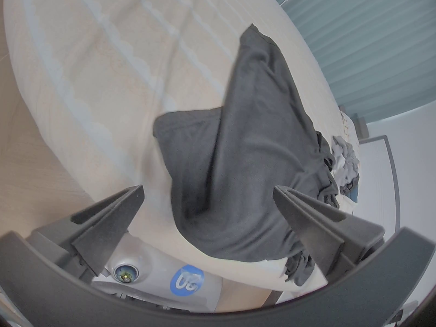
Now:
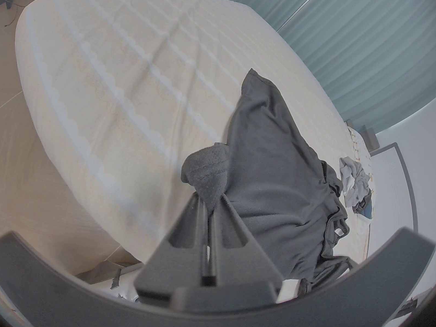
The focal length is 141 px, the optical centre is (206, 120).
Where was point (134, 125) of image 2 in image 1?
[116, 49]
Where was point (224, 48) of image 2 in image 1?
[224, 0]
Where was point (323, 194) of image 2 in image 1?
[317, 164]
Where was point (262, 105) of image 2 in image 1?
[262, 59]
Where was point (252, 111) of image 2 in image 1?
[251, 60]
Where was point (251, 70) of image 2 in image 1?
[252, 25]
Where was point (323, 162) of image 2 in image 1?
[318, 133]
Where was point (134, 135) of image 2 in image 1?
[115, 59]
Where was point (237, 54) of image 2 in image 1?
[237, 8]
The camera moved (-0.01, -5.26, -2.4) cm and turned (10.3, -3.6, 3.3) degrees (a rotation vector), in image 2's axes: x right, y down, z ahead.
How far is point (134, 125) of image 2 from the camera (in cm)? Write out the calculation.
In image 1: (116, 49)
Lens distortion: too large to triangulate
Depth ≈ 16.7 cm
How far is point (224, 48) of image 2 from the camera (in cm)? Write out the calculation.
In image 1: (224, 0)
Lens distortion: too large to triangulate
Depth ≈ 36.4 cm
